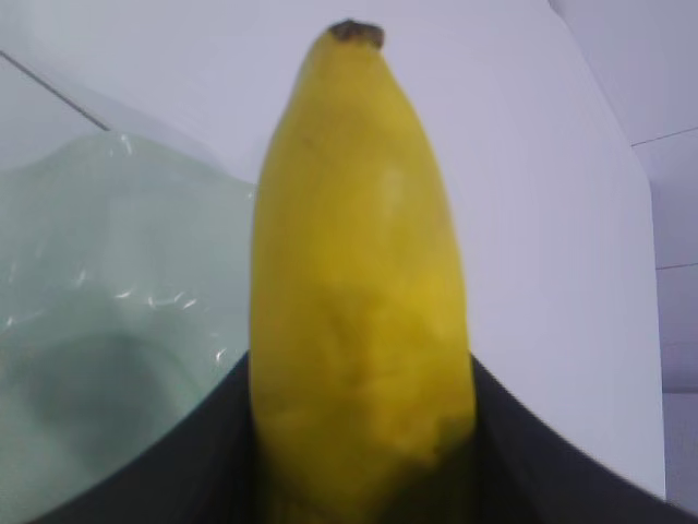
As for the spot at pixel (500, 488) and the spot at pixel (566, 20), the farther away is the spot at pixel (566, 20).
Ranking the spot at pixel (23, 337) and the spot at pixel (455, 353) by depth, the farther comes out as the spot at pixel (23, 337).
Comparing how far the spot at pixel (570, 212) and the spot at pixel (251, 49) are from the camera, the nearer is the spot at pixel (251, 49).
From where the picture was taken, the spot at pixel (588, 322) is about 62.7 centimeters away.
The real-world distance between the spot at pixel (251, 49) and the spot at pixel (588, 322) is approximately 50.7 centimeters.
